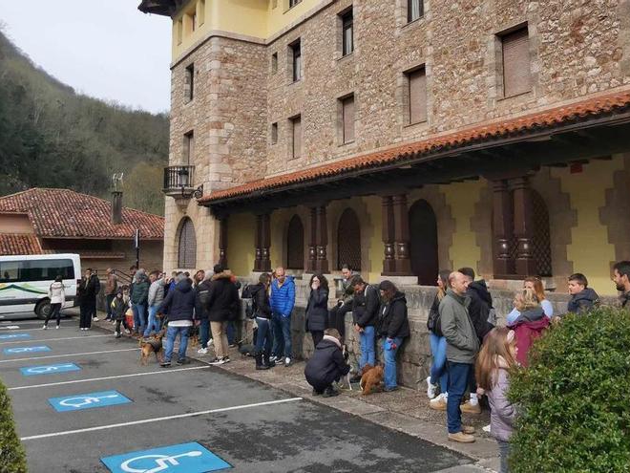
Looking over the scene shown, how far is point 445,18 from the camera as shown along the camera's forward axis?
12.7 m

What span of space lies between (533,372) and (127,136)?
239ft

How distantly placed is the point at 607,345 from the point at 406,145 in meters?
10.7

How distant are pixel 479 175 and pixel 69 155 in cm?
5364

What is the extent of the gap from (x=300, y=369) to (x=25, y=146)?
1949 inches

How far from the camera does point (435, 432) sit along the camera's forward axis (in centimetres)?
596

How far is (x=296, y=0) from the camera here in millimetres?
18128

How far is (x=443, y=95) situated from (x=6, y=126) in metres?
48.5

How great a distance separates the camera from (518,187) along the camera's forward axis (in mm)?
9558

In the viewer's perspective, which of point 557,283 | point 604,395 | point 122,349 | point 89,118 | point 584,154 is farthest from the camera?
point 89,118

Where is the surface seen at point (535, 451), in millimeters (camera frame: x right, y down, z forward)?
(1244, 1214, 3009)

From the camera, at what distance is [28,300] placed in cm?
2057

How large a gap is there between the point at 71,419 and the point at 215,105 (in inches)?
533

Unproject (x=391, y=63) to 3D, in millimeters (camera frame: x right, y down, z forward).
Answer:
(2023, -4546, 14089)

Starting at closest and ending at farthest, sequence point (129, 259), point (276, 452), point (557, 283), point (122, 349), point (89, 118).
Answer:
point (276, 452), point (557, 283), point (122, 349), point (129, 259), point (89, 118)

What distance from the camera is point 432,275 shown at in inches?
537

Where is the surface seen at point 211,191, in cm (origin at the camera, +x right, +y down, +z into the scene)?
(-356, -155, 1859)

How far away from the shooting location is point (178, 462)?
5228 mm

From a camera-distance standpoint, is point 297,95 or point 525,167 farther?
point 297,95

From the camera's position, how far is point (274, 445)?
566cm

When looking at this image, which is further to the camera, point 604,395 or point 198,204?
point 198,204

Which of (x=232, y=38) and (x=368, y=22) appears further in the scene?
(x=232, y=38)

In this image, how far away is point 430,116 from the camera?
13.0 metres
